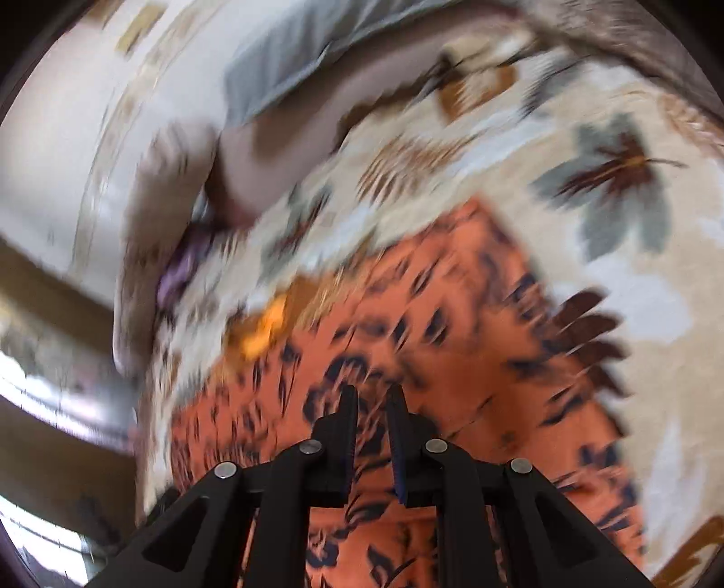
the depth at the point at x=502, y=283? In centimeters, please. Around 14.9 centimeters.
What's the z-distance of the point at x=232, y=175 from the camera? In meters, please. Somewhere near 0.447 meters.
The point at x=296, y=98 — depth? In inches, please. It's 13.7 inches away.
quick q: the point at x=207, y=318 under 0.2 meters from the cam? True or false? false
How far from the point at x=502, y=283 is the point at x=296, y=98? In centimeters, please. approx 44.6 centimeters
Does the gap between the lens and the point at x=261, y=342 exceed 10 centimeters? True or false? true
